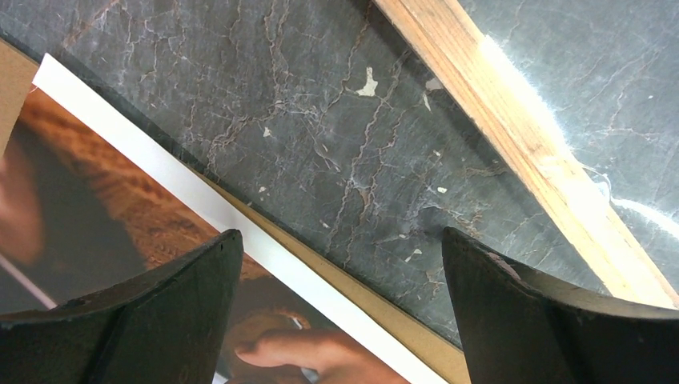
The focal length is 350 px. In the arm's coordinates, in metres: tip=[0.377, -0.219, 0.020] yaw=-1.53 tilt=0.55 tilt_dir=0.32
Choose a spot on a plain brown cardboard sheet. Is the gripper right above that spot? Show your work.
Plain brown cardboard sheet: pixel (437, 352)
Spot straight below the gripper: (343, 227)
Offset right in the picture ~ 0.047 m
Offset up in the picture ~ -0.065 m
Picture right, in the arm's axes = (cos(yaw), sin(yaw)) = (cos(-1.53), sin(-1.53)) = (0.041, -0.999)
Picture up, in the arm's axes = (-sin(yaw), cos(yaw)) = (0.999, 0.041)
Move = offset right * picture right + offset up * picture up = 0.047 * (0.041, -0.999) + (-0.065) * (0.999, 0.041) = (-0.063, -0.050) m
New position = tip + move = (0.377, -0.219) + (-0.063, -0.050) = (0.314, -0.269) m
Distance to move = sqrt((-0.063)**2 + (-0.050)**2) = 0.080 m
Lined up (within 0.02 m)? 0.080 >= 0.02, so no
